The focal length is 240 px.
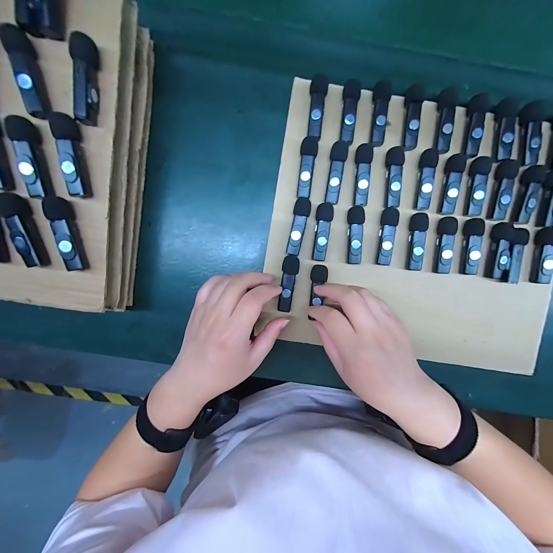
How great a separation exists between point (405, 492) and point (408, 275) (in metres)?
0.21

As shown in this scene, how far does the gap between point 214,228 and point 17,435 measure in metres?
1.51

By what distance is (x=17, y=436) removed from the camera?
1.05 m

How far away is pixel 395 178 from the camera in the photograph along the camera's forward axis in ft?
0.87

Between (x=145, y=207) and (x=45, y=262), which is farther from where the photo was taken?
(x=145, y=207)

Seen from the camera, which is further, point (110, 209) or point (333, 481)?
point (110, 209)

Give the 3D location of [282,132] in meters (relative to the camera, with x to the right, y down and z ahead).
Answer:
(0.006, -0.164, 0.273)

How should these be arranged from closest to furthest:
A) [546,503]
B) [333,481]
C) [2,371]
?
1. [333,481]
2. [546,503]
3. [2,371]

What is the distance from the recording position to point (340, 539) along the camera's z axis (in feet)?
0.54

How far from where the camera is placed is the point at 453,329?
0.30 meters

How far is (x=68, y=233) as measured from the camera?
211 mm

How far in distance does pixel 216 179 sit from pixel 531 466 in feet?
1.46

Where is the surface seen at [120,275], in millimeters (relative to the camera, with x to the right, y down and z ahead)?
(-165, -1, 254)

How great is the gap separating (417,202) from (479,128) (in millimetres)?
98

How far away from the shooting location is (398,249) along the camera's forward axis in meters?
0.29

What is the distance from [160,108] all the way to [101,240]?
0.17m

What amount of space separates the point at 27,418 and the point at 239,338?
1.44 meters

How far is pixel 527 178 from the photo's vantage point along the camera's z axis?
0.896ft

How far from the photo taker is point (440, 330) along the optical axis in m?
0.30

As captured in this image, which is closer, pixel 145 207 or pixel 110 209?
pixel 110 209

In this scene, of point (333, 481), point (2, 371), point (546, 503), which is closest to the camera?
point (333, 481)

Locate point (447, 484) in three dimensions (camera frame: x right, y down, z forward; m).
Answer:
(0.146, 0.177, 0.205)

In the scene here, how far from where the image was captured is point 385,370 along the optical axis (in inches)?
8.71
